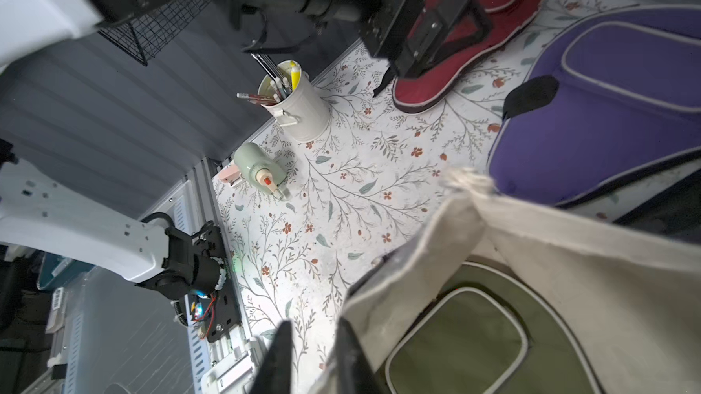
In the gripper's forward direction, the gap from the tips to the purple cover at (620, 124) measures 0.229 m.
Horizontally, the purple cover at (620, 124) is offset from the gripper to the right.
